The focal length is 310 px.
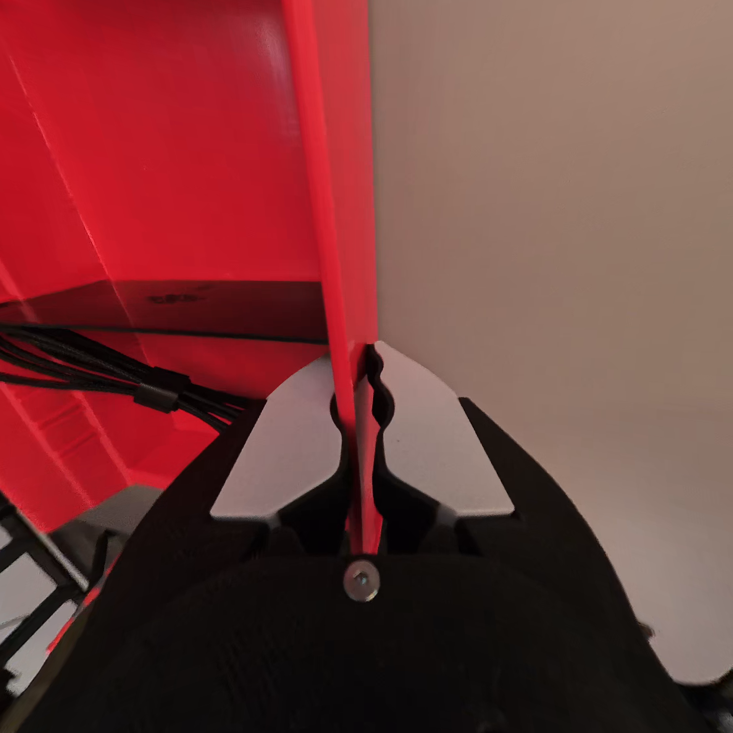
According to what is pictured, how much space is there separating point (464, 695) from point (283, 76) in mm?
186

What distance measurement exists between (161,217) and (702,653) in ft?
1.639

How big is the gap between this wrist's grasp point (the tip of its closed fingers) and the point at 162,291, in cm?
11.1

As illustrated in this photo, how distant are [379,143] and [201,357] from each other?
15.9 cm

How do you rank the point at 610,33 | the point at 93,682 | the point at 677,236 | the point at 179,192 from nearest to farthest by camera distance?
the point at 93,682, the point at 610,33, the point at 677,236, the point at 179,192

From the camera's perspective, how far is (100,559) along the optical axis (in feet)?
6.252

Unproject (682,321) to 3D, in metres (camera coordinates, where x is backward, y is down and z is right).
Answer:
(-0.141, -0.021, 0.145)

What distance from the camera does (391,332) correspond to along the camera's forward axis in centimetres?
18.0

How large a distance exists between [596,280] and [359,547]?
0.161 meters

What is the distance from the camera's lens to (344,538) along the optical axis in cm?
14.0

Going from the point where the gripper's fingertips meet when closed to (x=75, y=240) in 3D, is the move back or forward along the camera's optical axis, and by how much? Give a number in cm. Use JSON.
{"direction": "forward", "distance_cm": 2.7}

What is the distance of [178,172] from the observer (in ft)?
0.492

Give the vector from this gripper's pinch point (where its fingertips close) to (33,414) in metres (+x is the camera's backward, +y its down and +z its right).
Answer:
(-0.029, 0.034, -0.188)

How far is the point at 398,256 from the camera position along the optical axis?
0.159 m

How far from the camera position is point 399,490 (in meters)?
0.069

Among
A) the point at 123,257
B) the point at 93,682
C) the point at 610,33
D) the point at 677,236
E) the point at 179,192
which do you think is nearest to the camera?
the point at 93,682

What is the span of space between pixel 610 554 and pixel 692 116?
0.854 feet

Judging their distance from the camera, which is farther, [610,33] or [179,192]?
[179,192]

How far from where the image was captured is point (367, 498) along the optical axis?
0.453ft

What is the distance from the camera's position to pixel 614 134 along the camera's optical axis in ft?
0.384

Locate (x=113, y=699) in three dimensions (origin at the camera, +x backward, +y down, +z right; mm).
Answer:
(-39, 42, -32)

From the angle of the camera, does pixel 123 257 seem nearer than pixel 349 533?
No

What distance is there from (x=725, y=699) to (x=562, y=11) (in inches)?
75.60

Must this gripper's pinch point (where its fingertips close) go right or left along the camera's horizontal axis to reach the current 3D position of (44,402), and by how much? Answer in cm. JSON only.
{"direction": "left", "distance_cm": 18.5}

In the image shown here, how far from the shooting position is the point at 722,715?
40.16 inches

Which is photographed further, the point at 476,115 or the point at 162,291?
the point at 162,291

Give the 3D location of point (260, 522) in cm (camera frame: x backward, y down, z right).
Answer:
(-6.3, 3.2, -2.2)
